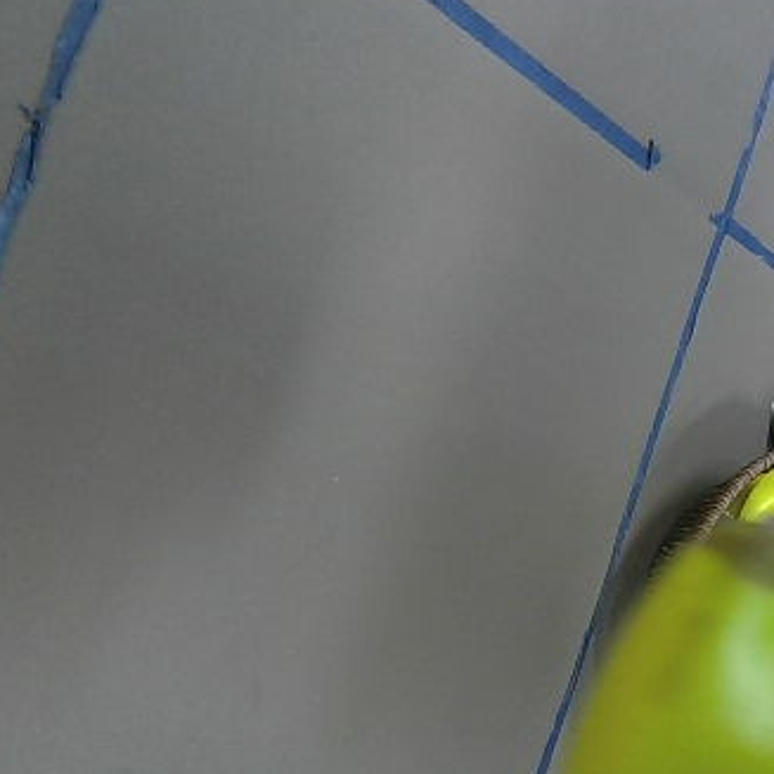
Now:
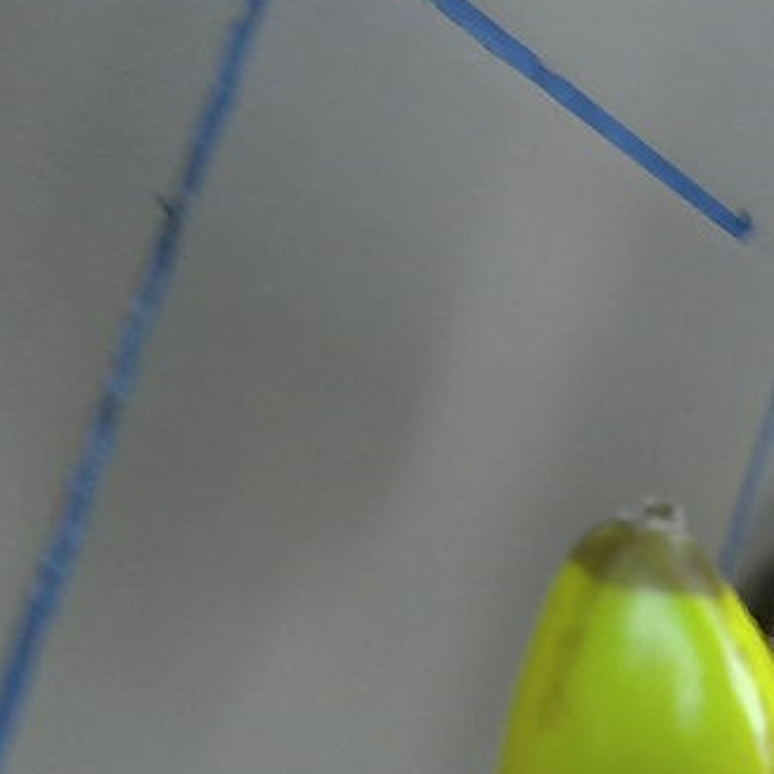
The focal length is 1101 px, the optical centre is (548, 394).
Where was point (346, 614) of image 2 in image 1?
[239, 540]
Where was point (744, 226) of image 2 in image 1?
[651, 156]
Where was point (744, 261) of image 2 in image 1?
[651, 191]
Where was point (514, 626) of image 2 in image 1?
[417, 554]
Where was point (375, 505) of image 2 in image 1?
[266, 431]
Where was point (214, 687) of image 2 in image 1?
[99, 613]
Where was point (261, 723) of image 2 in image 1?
[151, 649]
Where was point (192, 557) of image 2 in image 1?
[71, 480]
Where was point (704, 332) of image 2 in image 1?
[610, 263]
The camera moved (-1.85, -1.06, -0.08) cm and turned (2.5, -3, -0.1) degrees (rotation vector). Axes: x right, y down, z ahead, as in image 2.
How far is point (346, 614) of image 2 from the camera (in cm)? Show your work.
Same point in image 1: (239, 540)
Lens distortion: small
Corrected for the turn = (239, 540) rotated by (-2.5, 3, 0.1) degrees = (298, 586)
Shift in x = 298 − 346 = -48 px
Pixels from centre = 298 − 548 = -250 px
Depth = (focal length × move right − pixels from centre × move ahead) / shift = (1101 × (-1.85) − (-250) × (-0.08)) / (-48) = (-2036.85 − 20) / (-48) = -2056.85 / (-48) = 42.9 cm
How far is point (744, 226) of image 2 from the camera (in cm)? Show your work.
Same point in image 1: (651, 156)
Lens distortion: small
Corrected for the turn = (651, 156) rotated by (-2.5, 3, 0.1) degrees = (709, 205)
Shift in x = 709 − 744 = -35 px
Pixels from centre = 709 − 548 = 161 px
Depth = (focal length × move right − pixels from centre × move ahead) / shift = (1101 × (-1.85) − 161 × (-0.08)) / (-35) = (-2036.85 − (-12.88)) / (-35) = -2023.97 / (-35) = 57.8 cm
